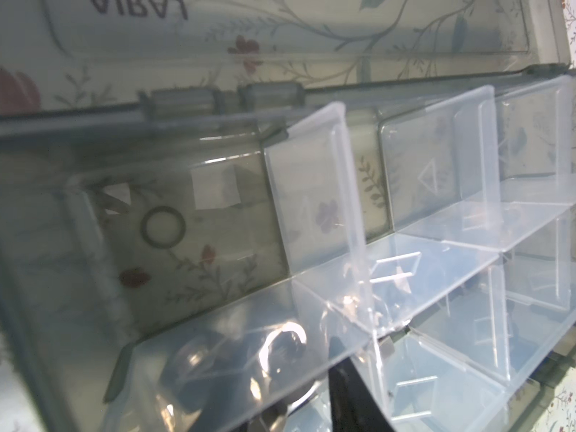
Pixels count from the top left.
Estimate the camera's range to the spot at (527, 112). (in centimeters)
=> Roughly 13.4 centimeters from the viewpoint.
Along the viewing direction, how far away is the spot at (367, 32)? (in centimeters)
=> Roughly 13.3 centimeters from the viewpoint.
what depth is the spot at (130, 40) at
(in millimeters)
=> It's 88 millimeters away.
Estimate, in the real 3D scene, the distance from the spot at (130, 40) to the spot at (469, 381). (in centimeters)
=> I'd say 20.2 centimeters.
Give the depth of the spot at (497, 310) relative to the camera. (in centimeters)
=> Estimated at 10.6 centimeters.
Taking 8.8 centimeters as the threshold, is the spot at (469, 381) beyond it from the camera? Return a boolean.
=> true
